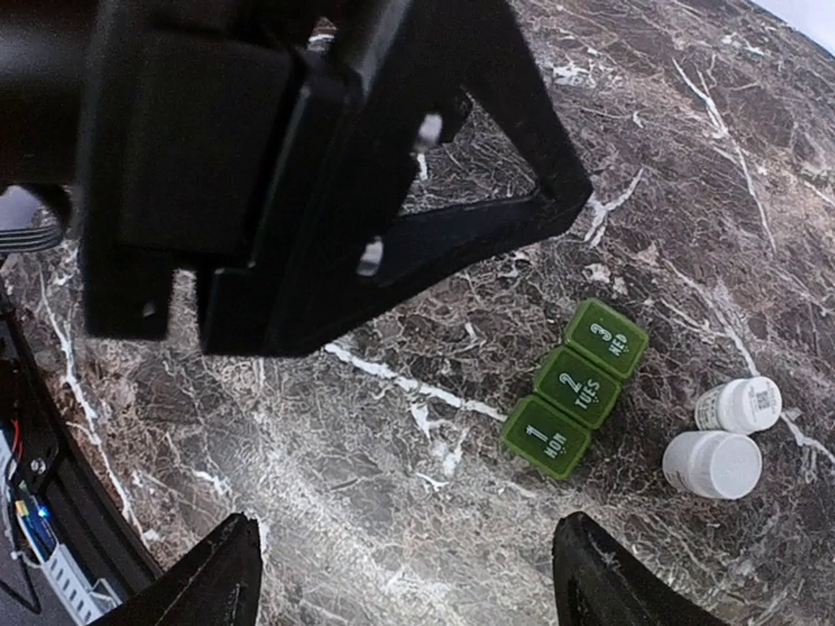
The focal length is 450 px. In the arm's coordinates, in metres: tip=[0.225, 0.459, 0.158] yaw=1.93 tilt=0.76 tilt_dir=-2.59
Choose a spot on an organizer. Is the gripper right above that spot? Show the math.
Organizer: pixel (574, 387)
Where the gripper would land: (455, 487)
Offset right in the picture ~ 0.062 m
Offset up in the picture ~ 0.047 m
Picture right, in the arm's axes = (cos(yaw), sin(yaw)) = (cos(1.93), sin(1.93)) = (-0.352, 0.936)
Picture up, in the arm's axes = (-sin(yaw), cos(yaw)) = (-0.936, -0.352)
Move = offset right * picture right + offset up * picture up = 0.062 * (-0.352, 0.936) + 0.047 * (-0.936, -0.352) = (-0.066, 0.041) m
New position = tip + move = (0.225, 0.459) + (-0.066, 0.041) = (0.159, 0.500) m
Distance to move = sqrt((-0.066)**2 + 0.041**2) = 0.078 m
Lined up (within 0.02 m)? 0.078 >= 0.02, so no
